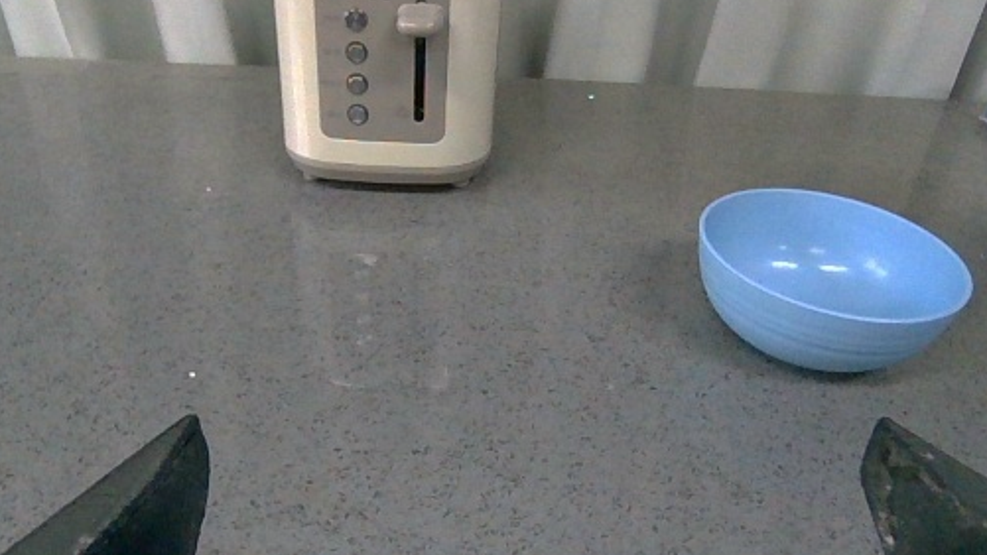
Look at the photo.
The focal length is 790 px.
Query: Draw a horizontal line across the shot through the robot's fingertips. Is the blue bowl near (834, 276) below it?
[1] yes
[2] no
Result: [2]
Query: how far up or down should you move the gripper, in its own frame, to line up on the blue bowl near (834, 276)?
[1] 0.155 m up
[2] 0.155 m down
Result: [2]
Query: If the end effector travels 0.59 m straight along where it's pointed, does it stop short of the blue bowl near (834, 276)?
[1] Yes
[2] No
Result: [2]
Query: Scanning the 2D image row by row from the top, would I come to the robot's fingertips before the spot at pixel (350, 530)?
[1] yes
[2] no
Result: [1]
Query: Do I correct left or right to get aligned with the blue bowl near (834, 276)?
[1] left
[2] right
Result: [2]
